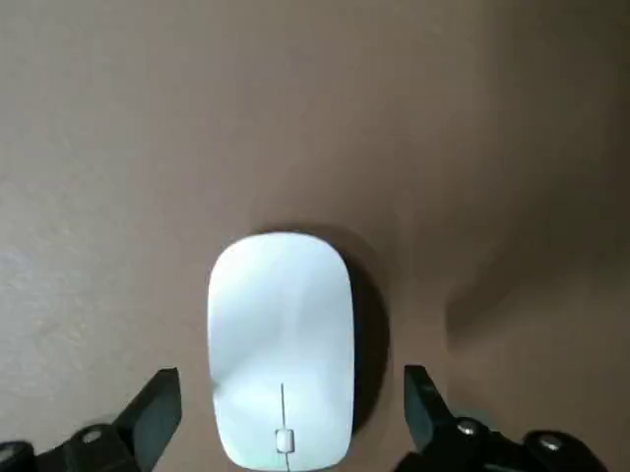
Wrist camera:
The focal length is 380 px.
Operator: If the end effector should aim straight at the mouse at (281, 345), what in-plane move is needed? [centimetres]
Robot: left by 0.5 / up by 1.3
